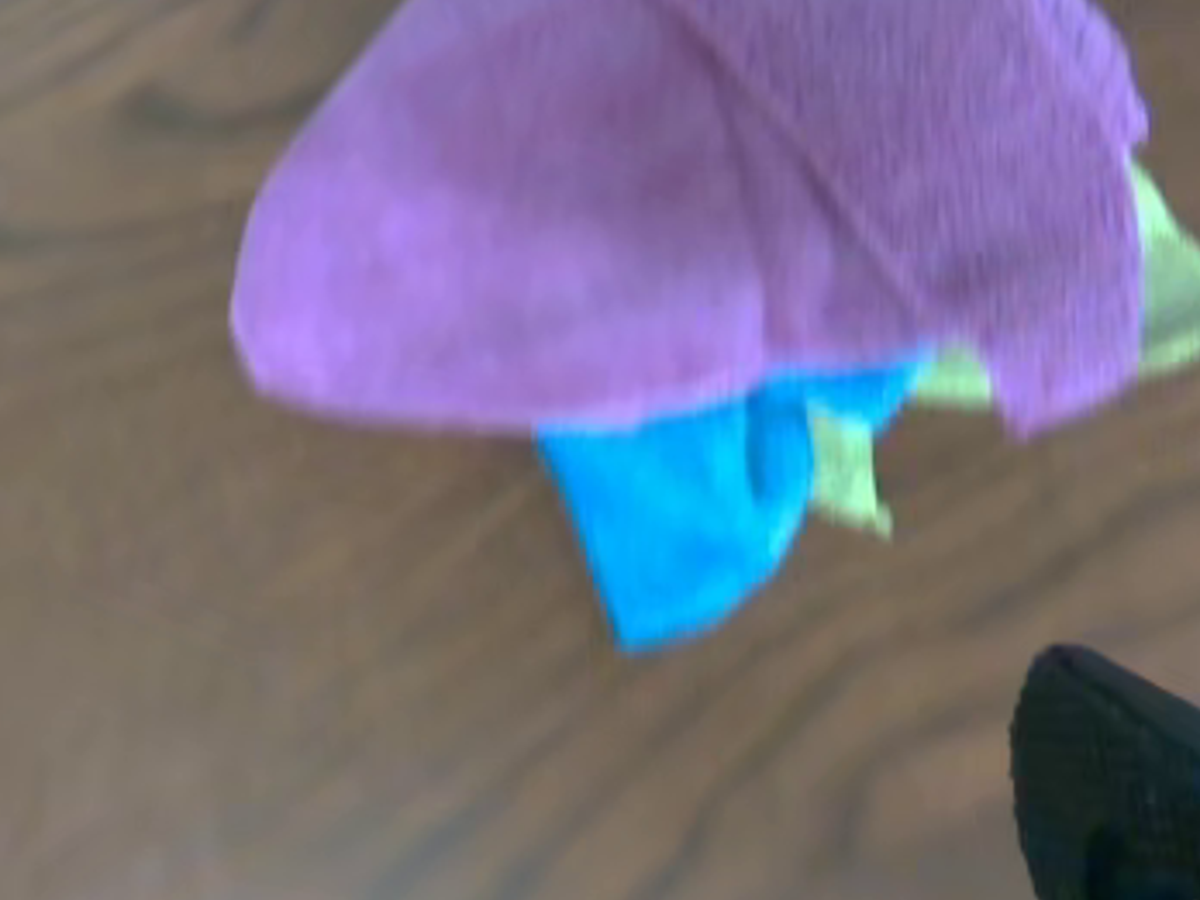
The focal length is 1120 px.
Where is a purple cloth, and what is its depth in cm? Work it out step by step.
Location: (725, 132)
Edge pixels: (353, 65), (1125, 65)
Size in pixels = 1125 − 353 = 772 px
True size ≈ 18.3 cm
Depth = focal length × true size ÷ size in pixels = 1120 × 18.3 ÷ 772 = 26.5 cm
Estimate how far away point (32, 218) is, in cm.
35.5
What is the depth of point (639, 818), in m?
0.283
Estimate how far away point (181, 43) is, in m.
0.367
